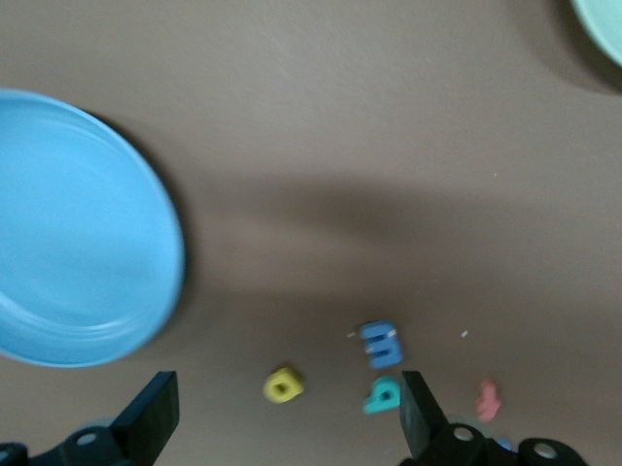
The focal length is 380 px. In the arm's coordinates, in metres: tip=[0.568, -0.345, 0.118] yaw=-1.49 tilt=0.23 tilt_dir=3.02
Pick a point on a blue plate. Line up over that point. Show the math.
Blue plate: pixel (91, 243)
Where the gripper would land: (307, 267)
Offset right in the picture ~ -0.159 m
Offset up in the picture ~ 0.024 m
Picture right, in the arm's axes = (cos(yaw), sin(yaw)) = (cos(-1.49), sin(-1.49)) = (0.081, -0.997)
Picture up, in the arm's axes = (-sin(yaw), cos(yaw)) = (0.997, 0.081)
Move = offset right * picture right + offset up * picture up = -0.159 * (0.081, -0.997) + 0.024 * (0.997, 0.081) = (0.011, 0.160) m
Goal = tip + move = (0.568, -0.345) + (0.011, 0.160) = (0.579, -0.185) m
Length of the move = sqrt(0.011**2 + 0.160**2) = 0.160 m
Lined up already (within 0.02 m)? 0.160 >= 0.02, so no
